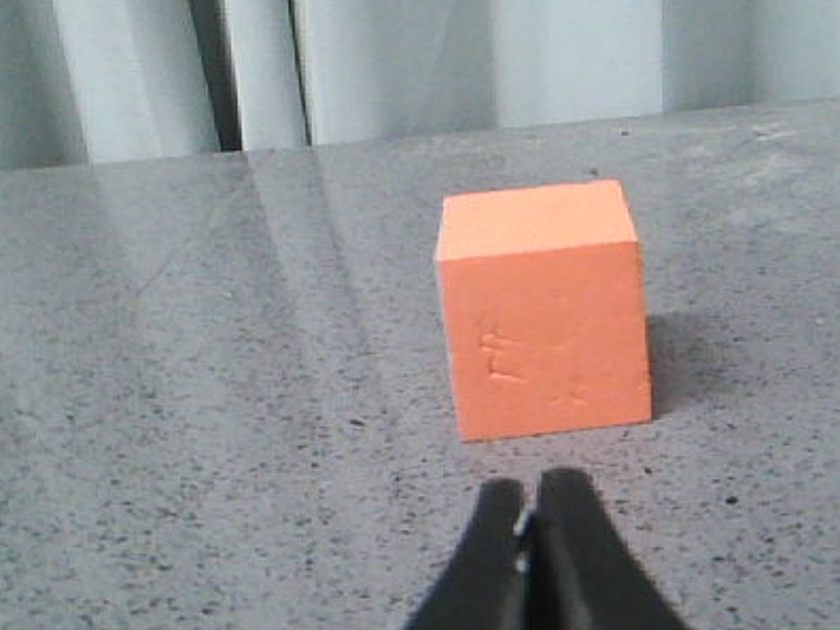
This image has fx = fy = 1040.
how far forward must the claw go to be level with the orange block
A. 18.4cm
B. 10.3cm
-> A
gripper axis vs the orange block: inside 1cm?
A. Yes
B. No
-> B
